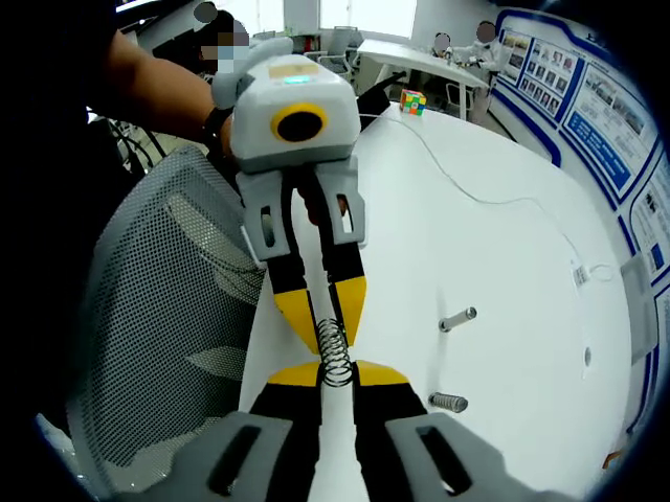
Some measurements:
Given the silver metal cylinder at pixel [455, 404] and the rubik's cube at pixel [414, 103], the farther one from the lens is the rubik's cube.
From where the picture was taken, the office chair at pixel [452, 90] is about 142.2 centimetres away.
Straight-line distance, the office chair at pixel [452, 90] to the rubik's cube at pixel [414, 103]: 176.9 centimetres.
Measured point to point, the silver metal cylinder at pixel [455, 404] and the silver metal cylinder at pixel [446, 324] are 9.2 centimetres apart.
